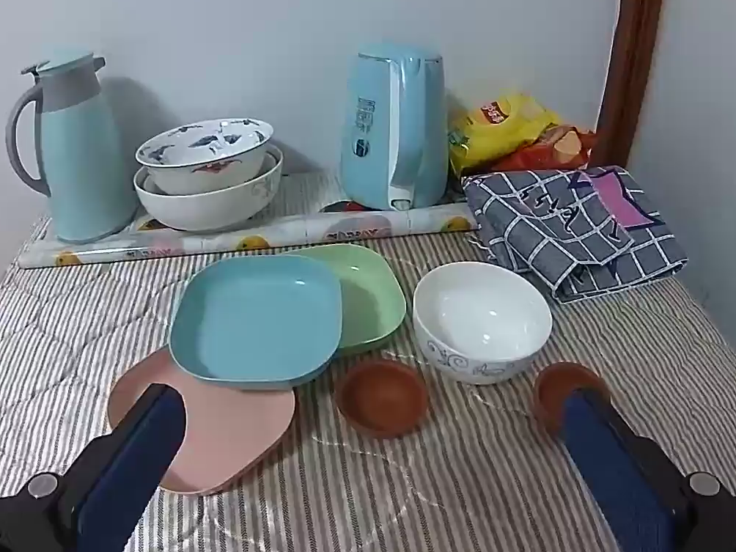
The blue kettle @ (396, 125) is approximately 12.7 centimeters in width.
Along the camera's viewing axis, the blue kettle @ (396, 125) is 50.7 centimeters out.
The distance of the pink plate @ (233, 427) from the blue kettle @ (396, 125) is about 36.5 centimeters.
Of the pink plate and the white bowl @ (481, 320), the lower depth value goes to the pink plate.
